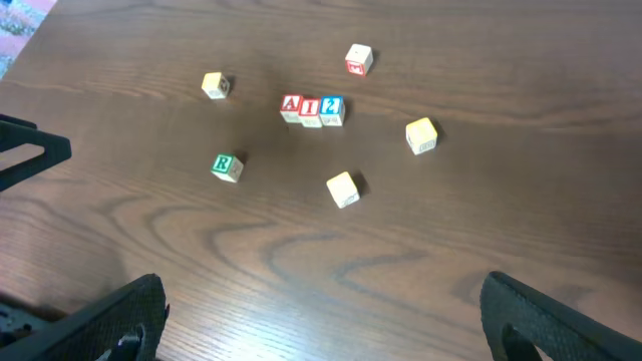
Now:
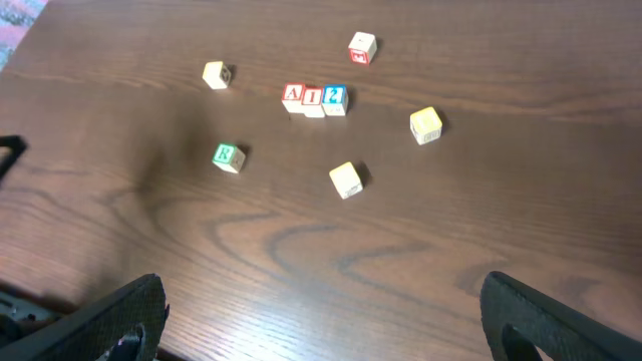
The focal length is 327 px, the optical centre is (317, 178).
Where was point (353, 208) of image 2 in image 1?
[350, 217]
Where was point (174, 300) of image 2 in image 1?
[171, 309]
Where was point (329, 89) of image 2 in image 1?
[326, 100]
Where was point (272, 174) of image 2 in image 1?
[270, 184]
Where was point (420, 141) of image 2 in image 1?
[416, 151]
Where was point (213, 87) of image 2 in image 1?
[211, 97]
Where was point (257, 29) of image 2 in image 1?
[255, 41]
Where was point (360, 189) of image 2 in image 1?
[357, 198]
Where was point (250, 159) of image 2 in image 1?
[248, 169]
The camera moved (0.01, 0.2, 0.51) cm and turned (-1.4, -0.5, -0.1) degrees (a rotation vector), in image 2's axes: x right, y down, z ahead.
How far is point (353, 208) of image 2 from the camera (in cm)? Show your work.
Same point in image 1: (350, 217)
Lens distortion: small
Without the rotation = (350, 217) rotated by (1.4, 0.5, 0.1) degrees = (353, 209)
Disparity in y = 209 − 208 = 1 px, too small to triangulate
Depth ≈ 41.3 cm
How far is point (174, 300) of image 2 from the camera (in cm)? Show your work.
Same point in image 1: (171, 309)
Lens distortion: small
Without the rotation = (171, 309) rotated by (1.4, 0.5, 0.1) degrees = (176, 299)
Disparity in x = 176 − 174 = 2 px, too small to triangulate
Depth ≈ 43.2 cm
